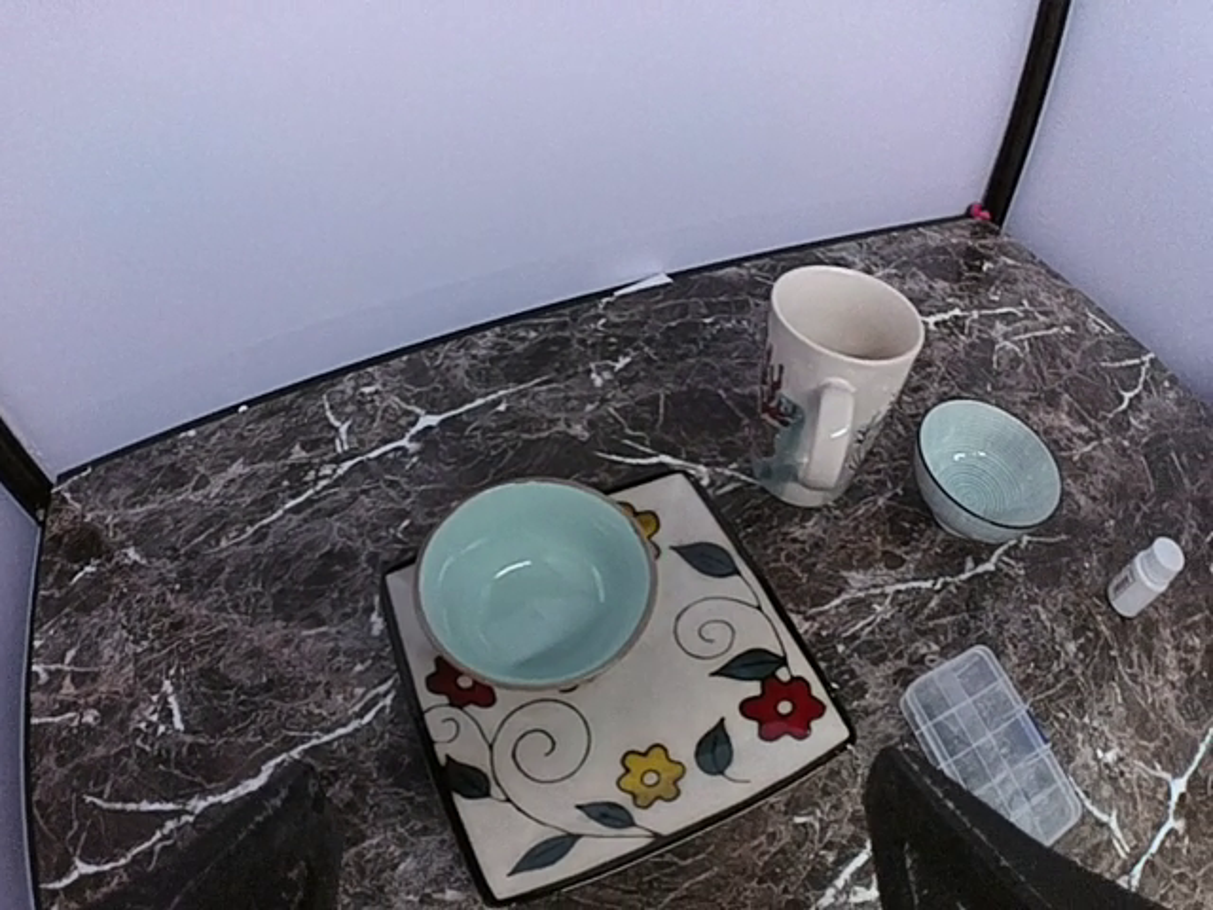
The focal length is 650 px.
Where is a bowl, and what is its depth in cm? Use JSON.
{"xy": [537, 577], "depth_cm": 35.0}
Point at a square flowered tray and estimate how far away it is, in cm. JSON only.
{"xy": [575, 782], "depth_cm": 30.3}
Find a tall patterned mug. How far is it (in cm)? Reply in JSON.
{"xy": [844, 332], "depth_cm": 39.0}
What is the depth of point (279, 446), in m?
0.469
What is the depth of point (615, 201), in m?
0.552
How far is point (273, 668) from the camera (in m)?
0.351
